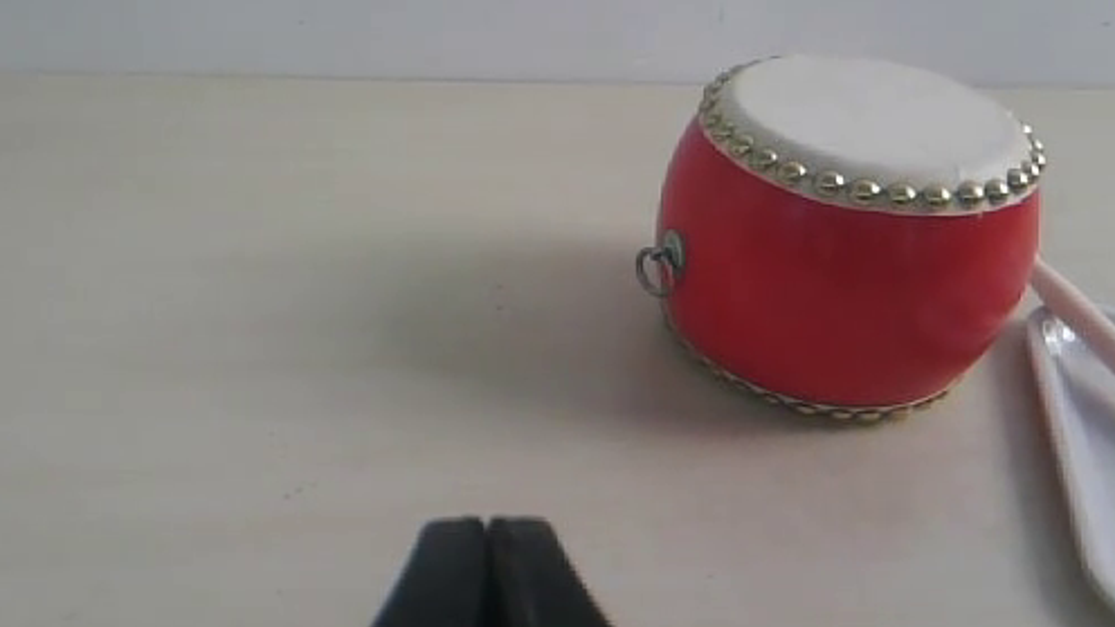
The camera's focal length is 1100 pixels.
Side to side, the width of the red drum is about 134 mm.
